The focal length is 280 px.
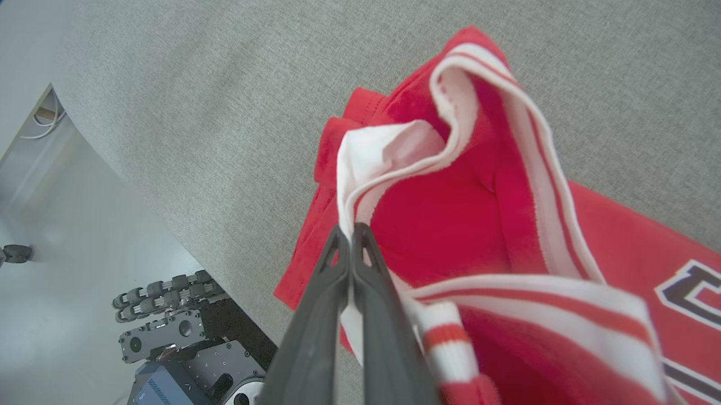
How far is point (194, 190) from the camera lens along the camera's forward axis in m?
0.202

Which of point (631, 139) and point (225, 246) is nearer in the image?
point (631, 139)

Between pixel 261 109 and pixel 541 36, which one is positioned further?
pixel 261 109

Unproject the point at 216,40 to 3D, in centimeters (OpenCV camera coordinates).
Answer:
(-10.8, -12.1, 20.2)

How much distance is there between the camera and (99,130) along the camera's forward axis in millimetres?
235

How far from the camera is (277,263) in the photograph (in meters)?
0.180

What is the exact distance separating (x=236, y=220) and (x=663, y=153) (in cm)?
24.5

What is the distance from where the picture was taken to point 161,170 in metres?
0.212

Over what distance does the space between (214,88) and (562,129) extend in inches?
8.80

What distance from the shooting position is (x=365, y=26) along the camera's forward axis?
0.557 ft

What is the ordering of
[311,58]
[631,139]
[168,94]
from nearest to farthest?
1. [631,139]
2. [311,58]
3. [168,94]

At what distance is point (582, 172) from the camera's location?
135 millimetres

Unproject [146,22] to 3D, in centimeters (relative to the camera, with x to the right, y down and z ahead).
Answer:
(-18.4, -15.4, 22.7)

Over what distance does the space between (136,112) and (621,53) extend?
1.103 ft

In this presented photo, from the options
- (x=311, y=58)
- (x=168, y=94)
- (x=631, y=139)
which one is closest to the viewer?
(x=631, y=139)

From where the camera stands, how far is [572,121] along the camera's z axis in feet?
0.453

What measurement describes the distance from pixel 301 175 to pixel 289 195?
0.016m

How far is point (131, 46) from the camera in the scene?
0.231m

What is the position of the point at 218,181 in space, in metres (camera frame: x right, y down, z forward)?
(-0.101, -0.014, 0.196)

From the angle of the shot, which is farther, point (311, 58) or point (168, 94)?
point (168, 94)

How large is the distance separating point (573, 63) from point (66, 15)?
17.86 inches

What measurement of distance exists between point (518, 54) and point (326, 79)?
110 mm

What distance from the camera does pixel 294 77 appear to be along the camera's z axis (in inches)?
7.09
